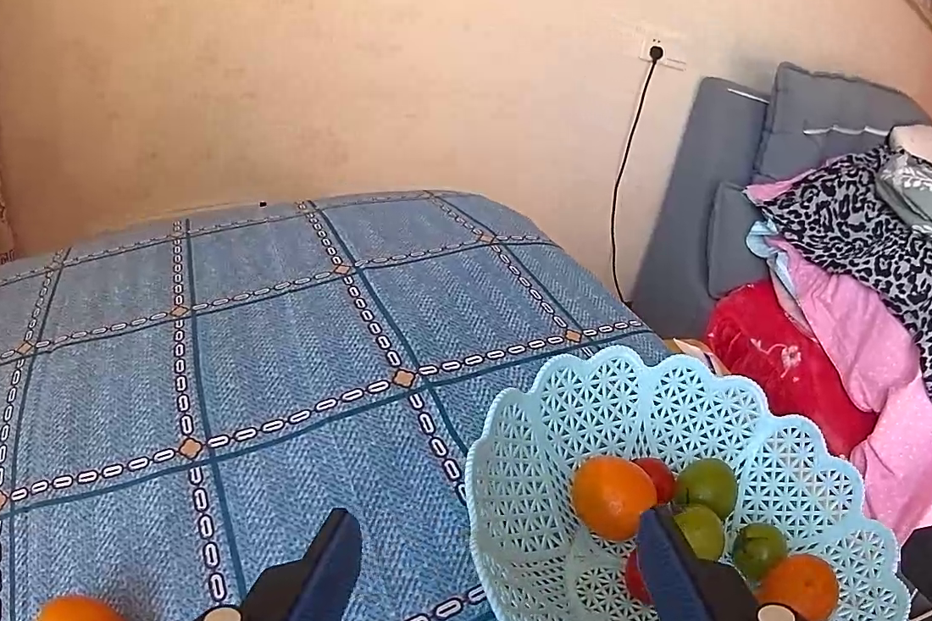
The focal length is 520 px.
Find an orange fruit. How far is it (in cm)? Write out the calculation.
Pixel: (610, 492)
Opposite edges: (588, 527), (632, 463)
Apparent size = sqrt((632 - 588)**2 + (527 - 463)**2) = 78 px
Physical size ~ 3.5 cm
Depth = focal length * physical size / apparent size = 520 * 3.5 / 78 = 23.3 cm
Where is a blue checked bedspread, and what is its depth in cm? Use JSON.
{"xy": [139, 419], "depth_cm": 23.9}
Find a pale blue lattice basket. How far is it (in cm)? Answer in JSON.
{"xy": [553, 580], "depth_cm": 21.5}
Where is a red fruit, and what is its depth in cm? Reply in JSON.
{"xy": [662, 477], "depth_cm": 24.8}
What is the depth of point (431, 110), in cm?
100.4
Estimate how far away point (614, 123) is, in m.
1.218
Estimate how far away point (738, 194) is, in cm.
125.2
